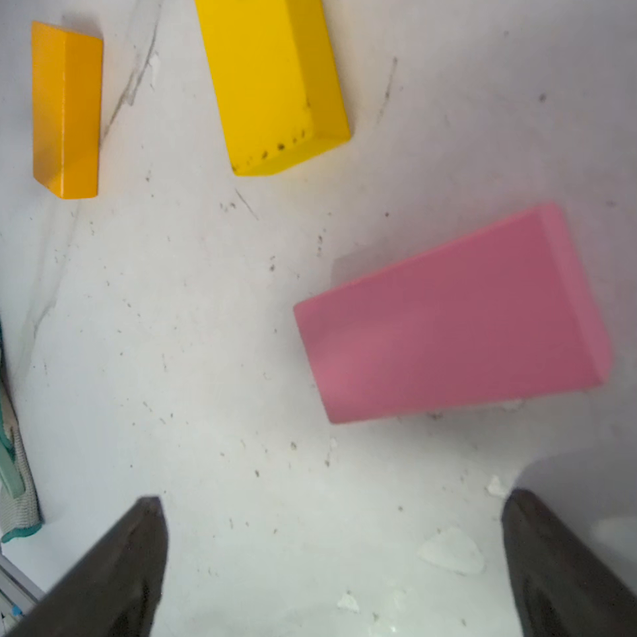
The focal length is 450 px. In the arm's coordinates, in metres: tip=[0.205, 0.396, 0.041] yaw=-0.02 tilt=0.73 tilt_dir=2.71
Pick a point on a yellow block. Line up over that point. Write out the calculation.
Yellow block: at (258, 2)
Spot straight below the gripper: (402, 455)
Gap right in the picture ≈ -0.032 m
Gap up in the picture ≈ 0.103 m
Picture right, in the arm's axes = (cos(yaw), sin(yaw)) = (cos(-0.02), sin(-0.02)) = (1.000, -0.020)
Picture up, in the arm's axes = (-sin(yaw), cos(yaw)) = (0.020, 1.000)
Move = gap right · picture right + gap up · picture up = -0.032 · (1.000, -0.020) + 0.103 · (0.020, 1.000) = (-0.030, 0.104) m
New position = tip + move = (0.205, 0.396) + (-0.030, 0.104) = (0.175, 0.500) m
Length of the move = √((-0.030)² + 0.104²) = 0.108 m
Already lined up (within 0.02 m)? 0.108 ≥ 0.02, so no
